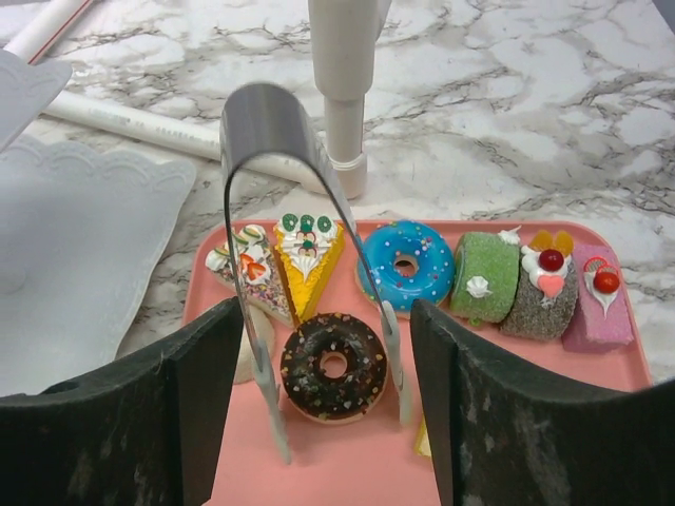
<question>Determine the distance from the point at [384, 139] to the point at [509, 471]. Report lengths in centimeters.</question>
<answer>A string stretched from the point at [384, 139] to the point at [509, 471] would measure 33.1 centimeters.</answer>
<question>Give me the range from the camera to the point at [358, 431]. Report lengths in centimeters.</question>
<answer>The point at [358, 431] has a depth from the camera of 26.1 centimeters.</answer>
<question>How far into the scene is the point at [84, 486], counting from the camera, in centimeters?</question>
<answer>The depth of the point at [84, 486] is 6.3 centimeters.</answer>
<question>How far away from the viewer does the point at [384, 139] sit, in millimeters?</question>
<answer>The point at [384, 139] sits 365 millimeters from the camera.</answer>
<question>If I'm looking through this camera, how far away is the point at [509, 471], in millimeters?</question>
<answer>Looking through the camera, the point at [509, 471] is about 65 millimeters away.</answer>
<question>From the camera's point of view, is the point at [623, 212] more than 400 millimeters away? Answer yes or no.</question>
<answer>No.</answer>
